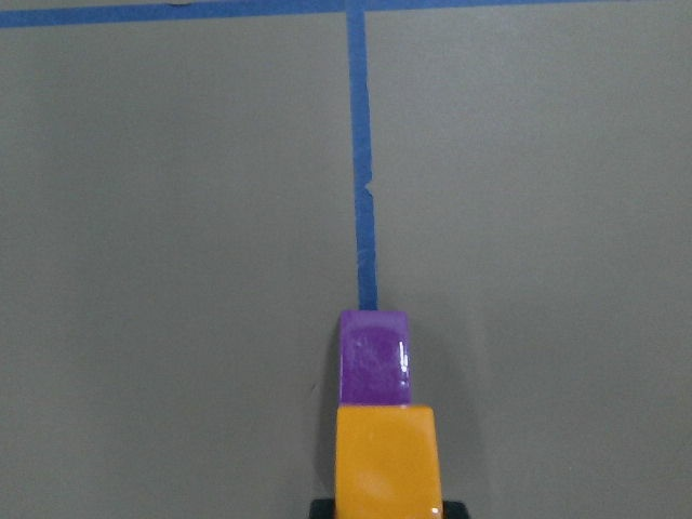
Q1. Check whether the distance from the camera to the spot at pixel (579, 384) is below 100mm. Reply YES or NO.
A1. NO

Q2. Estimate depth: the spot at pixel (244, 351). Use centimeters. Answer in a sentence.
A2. The estimated depth of the spot at pixel (244, 351) from the camera is 25.0cm.

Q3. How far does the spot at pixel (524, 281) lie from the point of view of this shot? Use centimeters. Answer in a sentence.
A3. The camera sees the spot at pixel (524, 281) at a depth of 25.4cm.

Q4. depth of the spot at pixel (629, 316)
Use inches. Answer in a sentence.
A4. The spot at pixel (629, 316) lies at roughly 9.9in from the camera.

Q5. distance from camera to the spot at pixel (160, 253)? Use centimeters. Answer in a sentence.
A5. The spot at pixel (160, 253) appears at a camera distance of 25.6cm.

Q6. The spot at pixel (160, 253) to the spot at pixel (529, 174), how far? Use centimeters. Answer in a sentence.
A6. A string stretched from the spot at pixel (160, 253) to the spot at pixel (529, 174) would measure 19.5cm.

